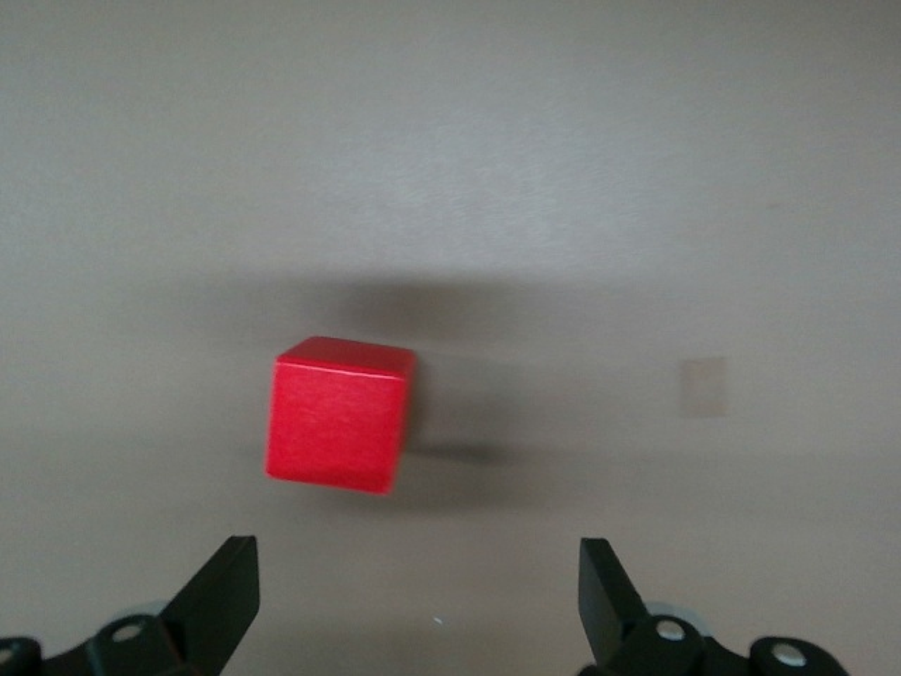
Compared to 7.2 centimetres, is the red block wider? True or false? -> False.
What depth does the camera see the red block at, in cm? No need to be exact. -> 20 centimetres.
